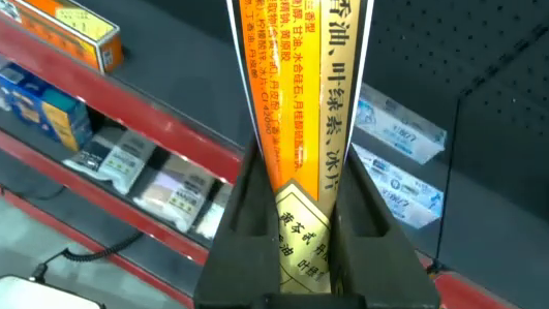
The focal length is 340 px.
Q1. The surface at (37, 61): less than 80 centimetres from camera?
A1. yes

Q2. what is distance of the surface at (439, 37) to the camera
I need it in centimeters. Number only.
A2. 49.7

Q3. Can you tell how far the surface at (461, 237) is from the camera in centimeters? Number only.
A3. 42.4

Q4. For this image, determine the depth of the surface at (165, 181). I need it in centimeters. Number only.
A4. 71.3

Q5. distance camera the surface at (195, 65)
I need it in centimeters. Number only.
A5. 42.3

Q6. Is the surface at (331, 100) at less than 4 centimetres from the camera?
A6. no

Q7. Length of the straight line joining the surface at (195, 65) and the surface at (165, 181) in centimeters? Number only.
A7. 36.0

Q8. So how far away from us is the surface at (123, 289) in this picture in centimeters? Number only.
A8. 110.7

